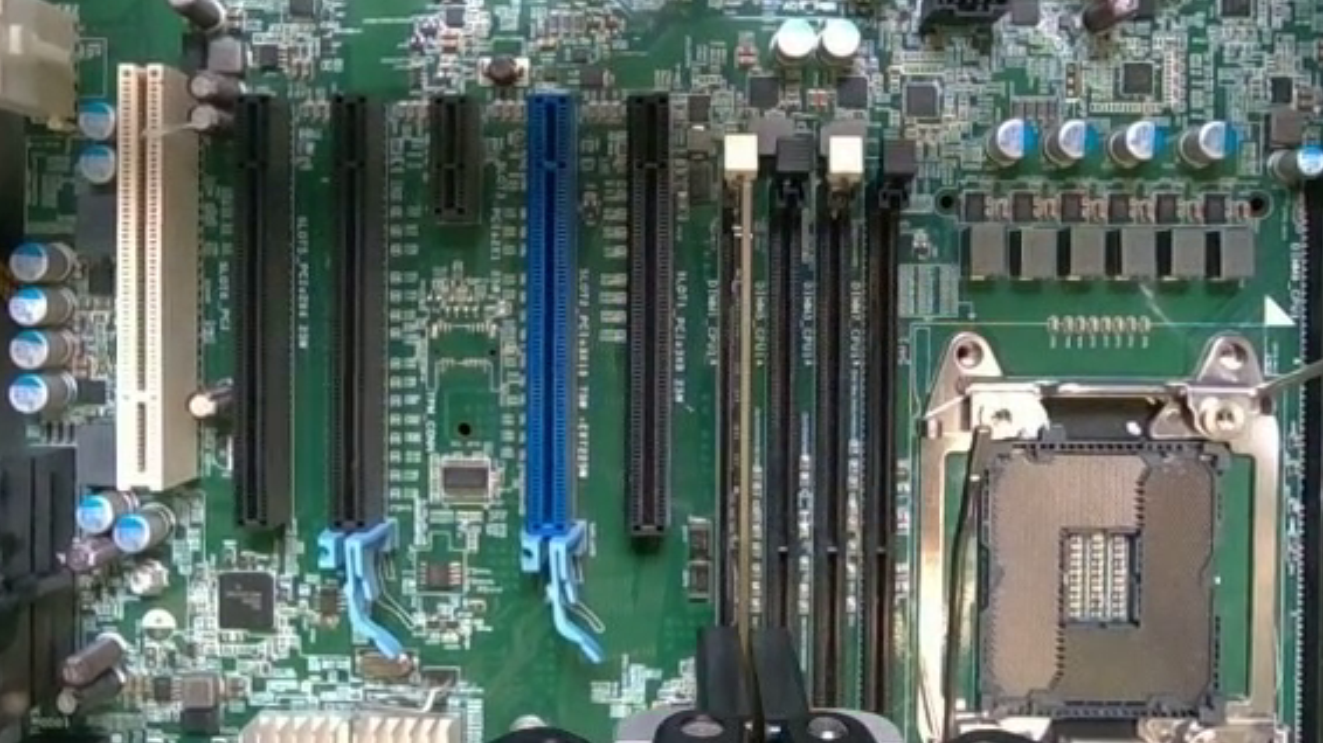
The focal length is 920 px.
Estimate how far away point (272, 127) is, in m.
0.19
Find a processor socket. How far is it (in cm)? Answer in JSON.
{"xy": [1095, 568], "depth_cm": 19.5}
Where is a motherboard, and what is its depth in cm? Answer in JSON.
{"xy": [1053, 344], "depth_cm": 19.7}
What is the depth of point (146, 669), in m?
0.20
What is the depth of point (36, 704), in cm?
19.1
